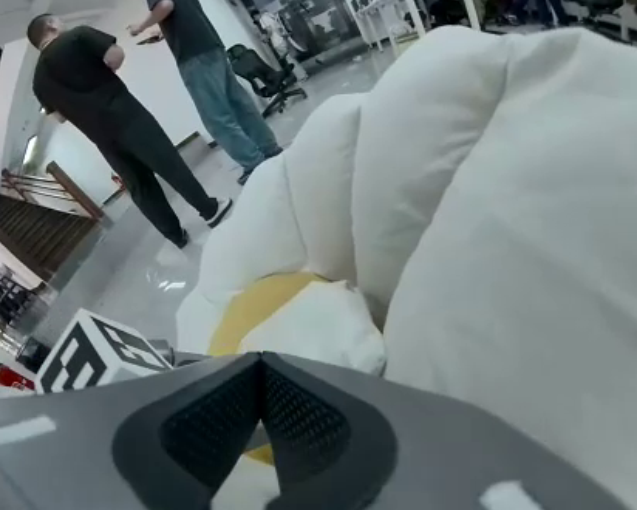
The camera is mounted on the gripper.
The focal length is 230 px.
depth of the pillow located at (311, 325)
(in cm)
26.8
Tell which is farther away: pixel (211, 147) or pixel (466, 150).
pixel (211, 147)
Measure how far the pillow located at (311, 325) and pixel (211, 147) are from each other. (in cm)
376.2
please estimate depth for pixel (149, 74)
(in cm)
219.0
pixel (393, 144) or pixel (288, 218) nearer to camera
pixel (393, 144)
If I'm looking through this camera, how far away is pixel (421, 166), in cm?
19.1
